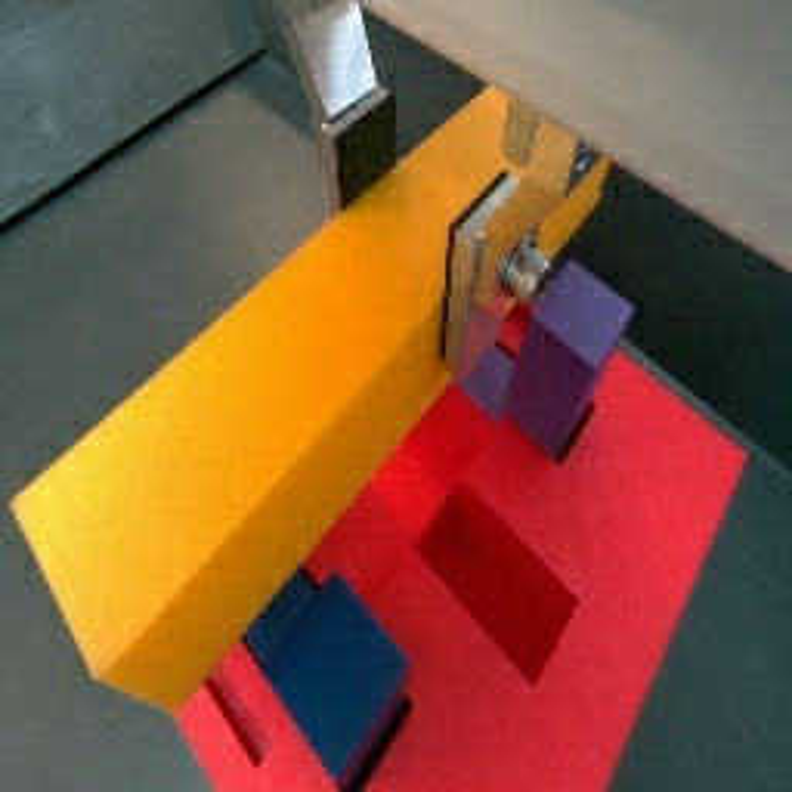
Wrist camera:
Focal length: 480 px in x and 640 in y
Prompt: How wide should I open the fingers to get around the purple post at column 573, row 332, in cm?
Response: 3.1

Prompt: Of the yellow bar at column 174, row 521 and the purple post at column 573, row 332, which one is farther from the camera?
Response: purple post

